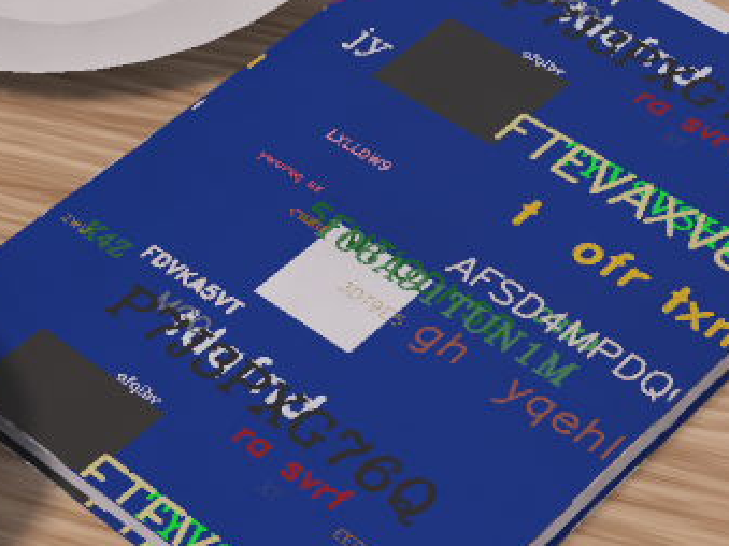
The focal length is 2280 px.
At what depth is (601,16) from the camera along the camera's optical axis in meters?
0.533

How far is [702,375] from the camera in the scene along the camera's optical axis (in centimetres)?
45.7

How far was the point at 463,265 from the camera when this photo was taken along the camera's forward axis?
47.8cm

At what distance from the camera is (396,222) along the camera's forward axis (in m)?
0.486

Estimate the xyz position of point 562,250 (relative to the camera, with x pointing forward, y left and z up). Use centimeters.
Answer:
(48.1, -4.1, 0.5)

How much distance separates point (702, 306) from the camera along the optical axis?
0.470 metres

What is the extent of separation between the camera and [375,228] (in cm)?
48.5

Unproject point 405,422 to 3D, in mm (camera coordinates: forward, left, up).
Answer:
(448, -8, -29)

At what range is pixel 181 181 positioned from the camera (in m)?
0.495

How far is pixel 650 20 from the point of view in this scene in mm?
532
